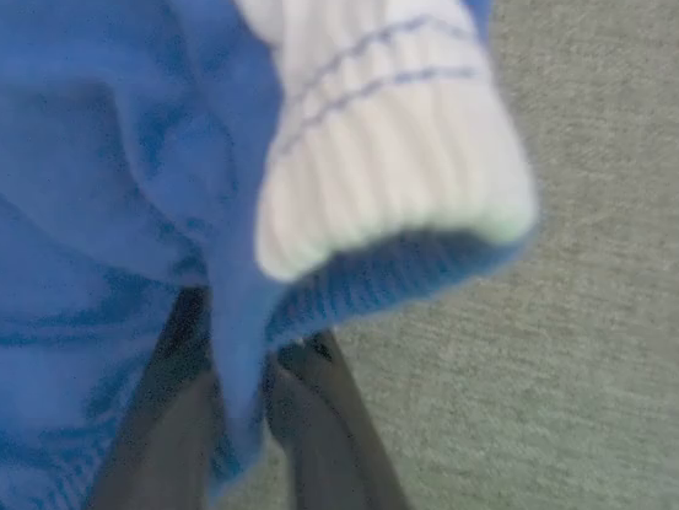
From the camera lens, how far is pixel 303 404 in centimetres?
7.5

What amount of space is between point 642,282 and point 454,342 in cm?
3.0

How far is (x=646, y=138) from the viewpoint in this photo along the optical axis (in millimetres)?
107

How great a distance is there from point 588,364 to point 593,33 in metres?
0.054

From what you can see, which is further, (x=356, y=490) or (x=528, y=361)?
(x=528, y=361)

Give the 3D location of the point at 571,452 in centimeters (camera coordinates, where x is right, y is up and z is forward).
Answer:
(3.6, -3.1, 10.7)

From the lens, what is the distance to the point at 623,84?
10.7 cm

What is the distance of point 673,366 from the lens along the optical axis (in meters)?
0.106

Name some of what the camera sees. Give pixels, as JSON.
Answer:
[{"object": "ribbed white waistband", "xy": [394, 188]}]

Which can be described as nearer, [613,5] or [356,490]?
[356,490]

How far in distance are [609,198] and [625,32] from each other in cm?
2.8

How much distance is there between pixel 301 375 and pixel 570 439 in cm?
5.2

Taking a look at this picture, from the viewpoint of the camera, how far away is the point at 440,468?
108mm

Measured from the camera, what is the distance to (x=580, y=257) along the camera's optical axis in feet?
0.351

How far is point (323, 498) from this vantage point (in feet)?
0.218

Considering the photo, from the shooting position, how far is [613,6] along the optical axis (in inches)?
4.26

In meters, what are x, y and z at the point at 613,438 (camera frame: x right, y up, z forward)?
(0.042, -0.028, 0.107)
